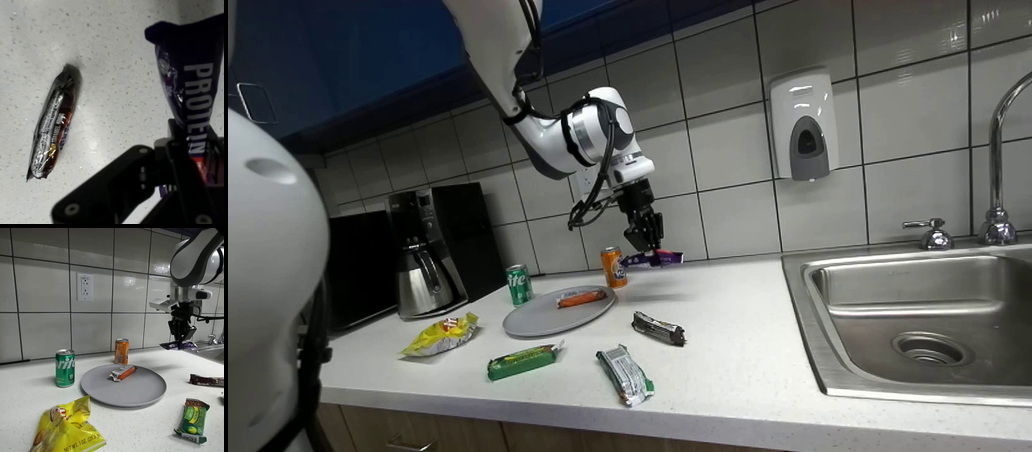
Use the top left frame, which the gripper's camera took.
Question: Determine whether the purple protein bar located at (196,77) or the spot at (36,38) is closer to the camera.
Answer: The purple protein bar located at (196,77) is nearer the lens.

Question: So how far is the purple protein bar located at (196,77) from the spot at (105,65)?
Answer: They're about 135mm apart.

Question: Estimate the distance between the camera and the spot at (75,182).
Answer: Maybe 311mm.

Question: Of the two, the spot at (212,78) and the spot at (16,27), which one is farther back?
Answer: The spot at (16,27) is deeper.

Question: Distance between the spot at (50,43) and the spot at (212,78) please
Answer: It's about 166mm.

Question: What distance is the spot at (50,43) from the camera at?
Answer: The depth is 229mm.

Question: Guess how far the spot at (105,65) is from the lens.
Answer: I'd say 236mm.

